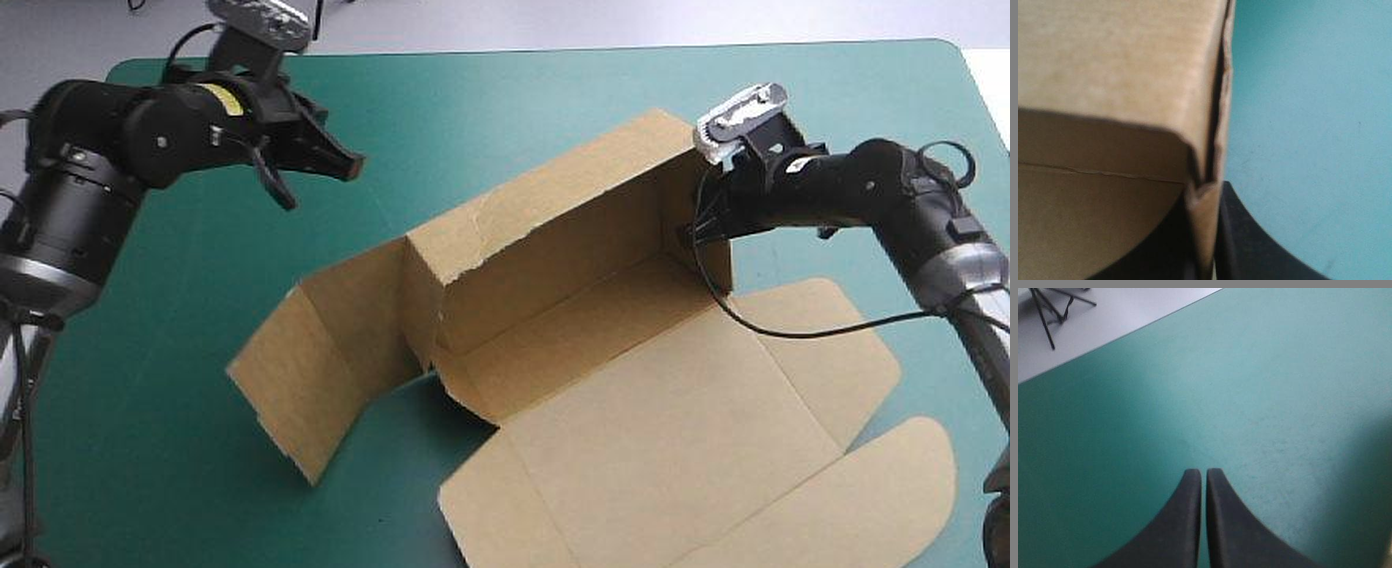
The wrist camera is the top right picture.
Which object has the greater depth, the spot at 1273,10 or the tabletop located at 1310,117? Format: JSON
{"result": "spot at 1273,10"}
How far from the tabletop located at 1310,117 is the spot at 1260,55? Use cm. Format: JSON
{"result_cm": 9.0}
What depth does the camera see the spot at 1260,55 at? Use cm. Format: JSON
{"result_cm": 33.0}
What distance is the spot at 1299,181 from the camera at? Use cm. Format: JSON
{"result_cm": 27.7}
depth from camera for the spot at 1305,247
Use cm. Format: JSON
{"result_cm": 25.7}
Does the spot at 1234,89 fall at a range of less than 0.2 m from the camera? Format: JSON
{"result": false}
